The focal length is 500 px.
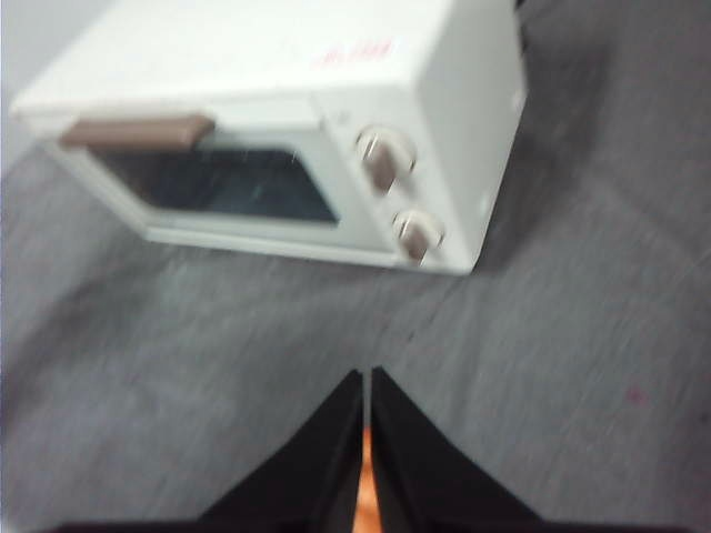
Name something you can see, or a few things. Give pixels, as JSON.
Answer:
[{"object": "bread", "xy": [366, 490]}]

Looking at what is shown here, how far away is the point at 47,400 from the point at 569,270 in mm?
488

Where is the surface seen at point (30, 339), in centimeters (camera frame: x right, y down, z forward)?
(-36.1, 8.1, 54.4)

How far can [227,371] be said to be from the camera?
1.422 feet

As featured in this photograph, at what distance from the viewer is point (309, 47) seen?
29.6cm

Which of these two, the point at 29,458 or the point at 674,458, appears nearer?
the point at 674,458

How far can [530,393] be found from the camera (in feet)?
1.11

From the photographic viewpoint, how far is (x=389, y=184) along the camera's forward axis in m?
0.30

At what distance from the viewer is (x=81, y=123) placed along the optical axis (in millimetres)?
371

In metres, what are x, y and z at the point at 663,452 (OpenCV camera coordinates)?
(0.175, 0.110, 0.294)

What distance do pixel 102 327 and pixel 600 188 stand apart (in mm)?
492

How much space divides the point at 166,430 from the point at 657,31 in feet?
1.96

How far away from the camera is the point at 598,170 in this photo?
428 millimetres

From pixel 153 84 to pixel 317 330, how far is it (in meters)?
0.22

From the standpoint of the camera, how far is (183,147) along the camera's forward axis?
31.3 cm

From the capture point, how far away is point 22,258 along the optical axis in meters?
0.65

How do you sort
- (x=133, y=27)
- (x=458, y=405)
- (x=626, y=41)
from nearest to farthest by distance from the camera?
1. (x=458, y=405)
2. (x=133, y=27)
3. (x=626, y=41)

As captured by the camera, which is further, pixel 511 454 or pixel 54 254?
pixel 54 254
